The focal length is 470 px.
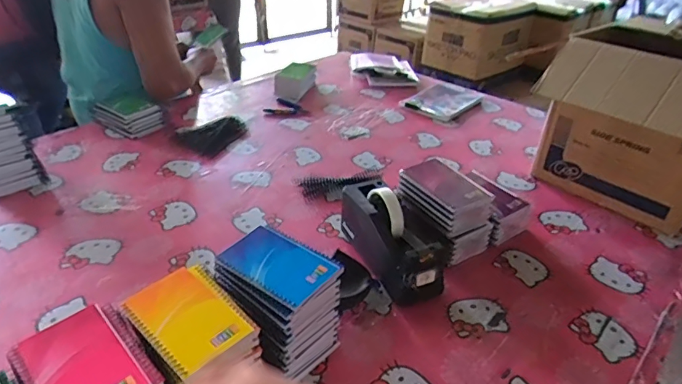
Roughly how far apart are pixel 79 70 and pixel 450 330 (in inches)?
47.26

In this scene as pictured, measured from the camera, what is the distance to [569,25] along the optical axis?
7.472 feet

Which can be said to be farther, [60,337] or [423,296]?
[423,296]

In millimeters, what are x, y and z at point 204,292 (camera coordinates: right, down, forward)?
(-152, 111, 521)

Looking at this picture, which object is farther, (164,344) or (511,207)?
(511,207)

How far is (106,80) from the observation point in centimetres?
125.2

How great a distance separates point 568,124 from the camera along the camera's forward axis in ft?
2.886

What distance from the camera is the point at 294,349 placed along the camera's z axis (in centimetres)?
54.1

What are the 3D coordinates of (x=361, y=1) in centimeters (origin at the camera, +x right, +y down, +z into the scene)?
(11.2, -103.2, 253.8)

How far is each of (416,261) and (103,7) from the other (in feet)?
3.350

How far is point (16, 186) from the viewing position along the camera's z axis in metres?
0.872

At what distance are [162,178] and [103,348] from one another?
535mm

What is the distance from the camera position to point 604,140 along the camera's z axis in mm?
842

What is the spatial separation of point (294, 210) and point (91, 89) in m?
0.803

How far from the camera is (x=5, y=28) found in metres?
1.500

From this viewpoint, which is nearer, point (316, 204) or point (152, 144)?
point (316, 204)

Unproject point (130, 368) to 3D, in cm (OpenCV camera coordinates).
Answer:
(-19.5, 16.4, 43.4)

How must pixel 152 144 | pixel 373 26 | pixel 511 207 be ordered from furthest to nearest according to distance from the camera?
pixel 373 26, pixel 152 144, pixel 511 207

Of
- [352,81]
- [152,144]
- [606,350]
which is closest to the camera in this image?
[606,350]

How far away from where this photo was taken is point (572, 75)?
90.6 cm

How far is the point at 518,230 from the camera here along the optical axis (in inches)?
32.73

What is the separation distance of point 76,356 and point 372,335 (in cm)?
35.1

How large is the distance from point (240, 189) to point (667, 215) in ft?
2.570
